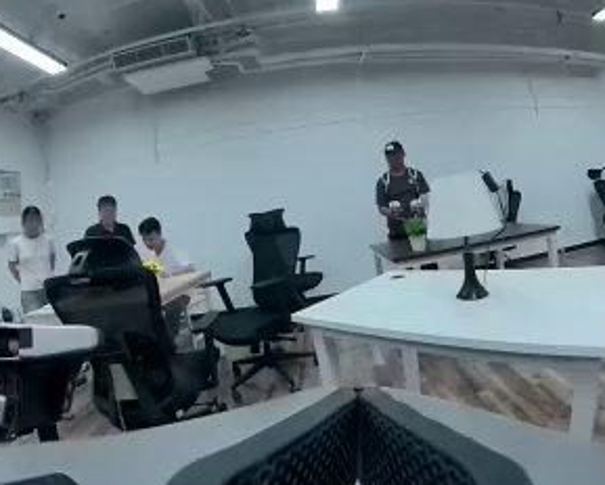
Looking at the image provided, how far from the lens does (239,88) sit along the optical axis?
3.763 meters

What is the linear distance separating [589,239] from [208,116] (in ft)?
18.008

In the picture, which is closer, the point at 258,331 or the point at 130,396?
the point at 130,396

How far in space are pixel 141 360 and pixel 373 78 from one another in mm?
3805

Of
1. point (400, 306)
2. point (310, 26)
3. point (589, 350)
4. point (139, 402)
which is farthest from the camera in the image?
point (310, 26)

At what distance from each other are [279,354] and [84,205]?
3570 mm

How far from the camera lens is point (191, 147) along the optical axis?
12.593 feet

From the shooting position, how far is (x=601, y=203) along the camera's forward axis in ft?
11.002

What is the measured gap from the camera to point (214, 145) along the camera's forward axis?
381.3 cm

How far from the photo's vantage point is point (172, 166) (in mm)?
3866

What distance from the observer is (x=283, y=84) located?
12.192 ft

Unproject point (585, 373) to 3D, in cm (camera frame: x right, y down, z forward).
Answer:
(52.8, 26.0, 43.6)

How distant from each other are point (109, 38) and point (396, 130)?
12.033 ft

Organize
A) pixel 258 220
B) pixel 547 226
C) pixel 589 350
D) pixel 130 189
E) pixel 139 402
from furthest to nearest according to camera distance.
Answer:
pixel 130 189 → pixel 258 220 → pixel 547 226 → pixel 139 402 → pixel 589 350

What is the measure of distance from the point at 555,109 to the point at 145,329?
5171 mm

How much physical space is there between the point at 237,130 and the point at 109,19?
196.0 centimetres

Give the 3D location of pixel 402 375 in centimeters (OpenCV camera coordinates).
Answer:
(60.5, 83.7, 181.9)

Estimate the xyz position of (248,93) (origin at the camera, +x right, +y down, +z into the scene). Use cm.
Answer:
(-71.4, -184.8, 375.5)

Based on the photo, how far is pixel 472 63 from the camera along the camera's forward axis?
3494 millimetres

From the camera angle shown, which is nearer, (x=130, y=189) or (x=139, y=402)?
(x=139, y=402)

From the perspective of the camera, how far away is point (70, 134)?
398.2 cm

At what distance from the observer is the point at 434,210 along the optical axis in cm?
84.4

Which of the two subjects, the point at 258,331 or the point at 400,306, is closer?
the point at 400,306
